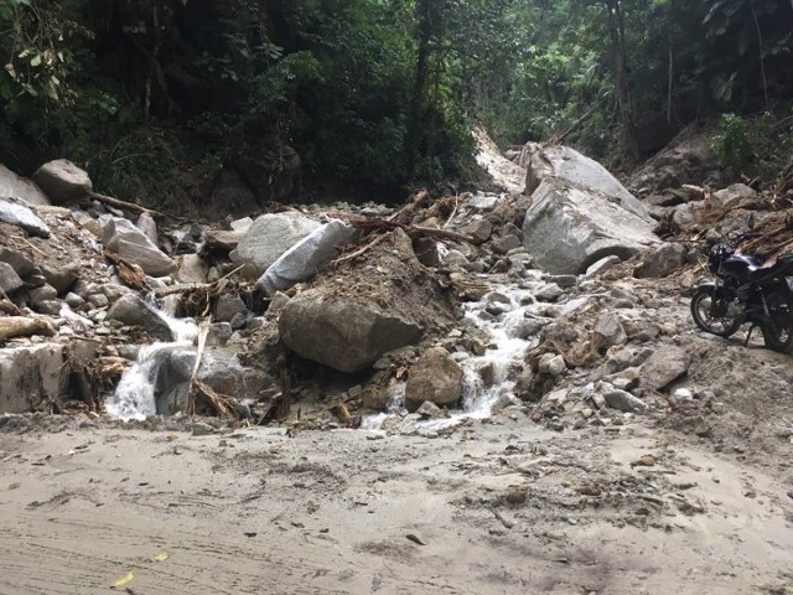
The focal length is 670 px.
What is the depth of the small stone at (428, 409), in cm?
594.5
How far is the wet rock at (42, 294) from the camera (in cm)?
756.2
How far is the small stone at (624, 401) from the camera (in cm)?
514.1
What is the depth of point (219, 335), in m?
7.922
